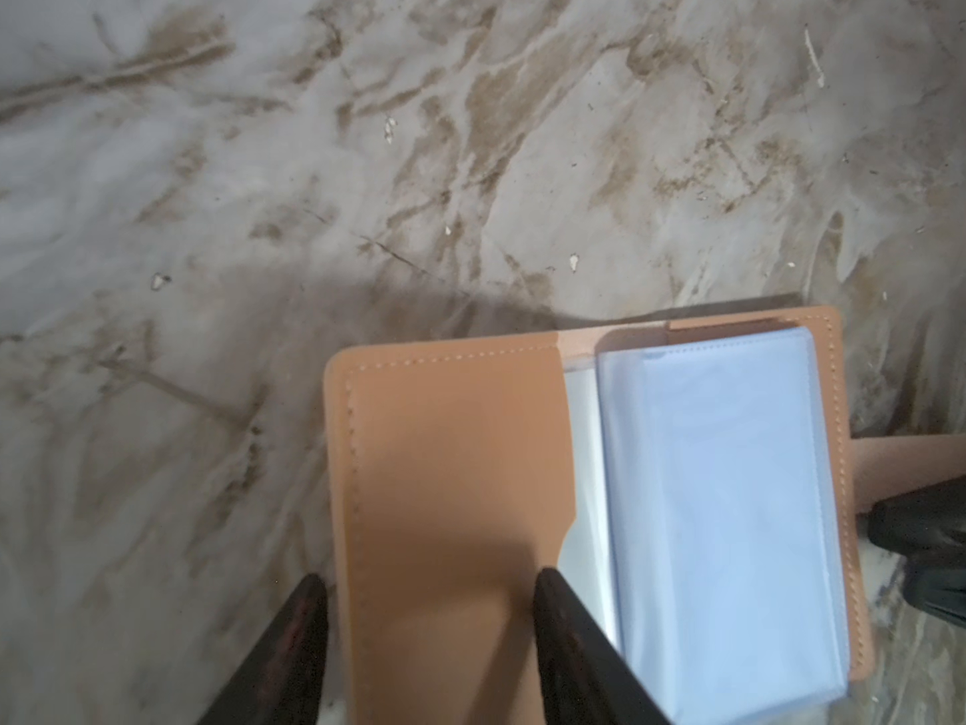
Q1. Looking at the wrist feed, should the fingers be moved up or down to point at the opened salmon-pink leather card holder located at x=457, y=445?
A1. Up.

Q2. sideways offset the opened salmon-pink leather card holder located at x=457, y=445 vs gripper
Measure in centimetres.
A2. Right 0.6 cm.

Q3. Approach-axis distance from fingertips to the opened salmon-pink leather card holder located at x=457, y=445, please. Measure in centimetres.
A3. Approx. 1.8 cm.

